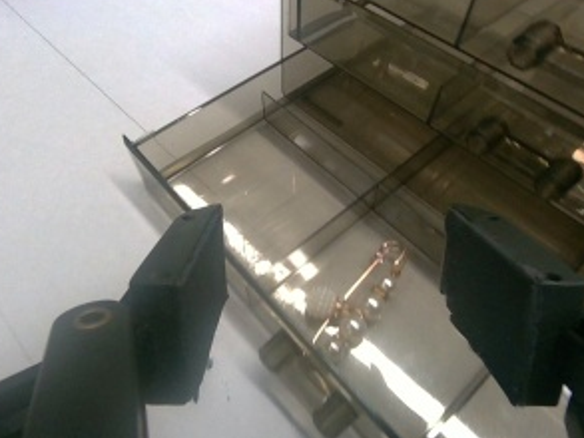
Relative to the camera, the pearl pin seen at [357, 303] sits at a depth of 0.16 m.
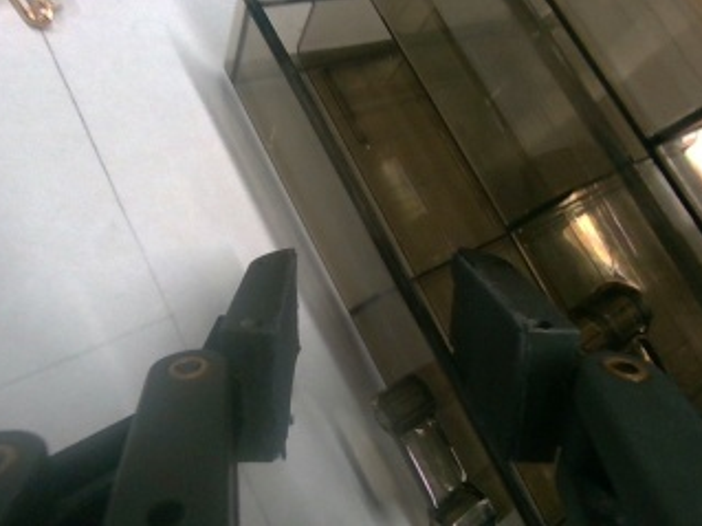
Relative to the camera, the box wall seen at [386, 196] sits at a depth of 0.14 m.
